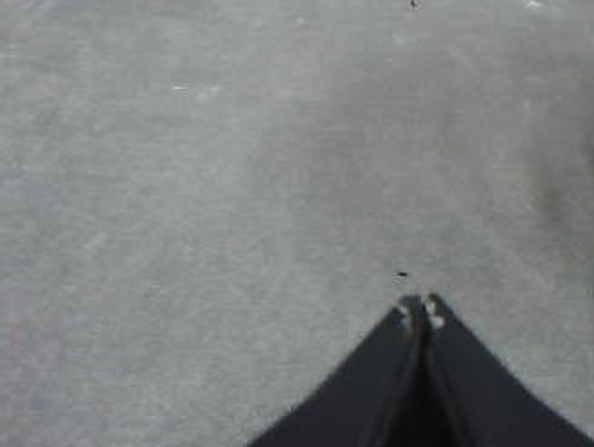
* **farther one between the surface at 115,24 and the surface at 484,184:** surface at 115,24
* **additional distance the surface at 378,66 beyond the surface at 544,371 (metres):** 0.160
* **sensor-to-surface at 369,111 distance (metres):** 0.395
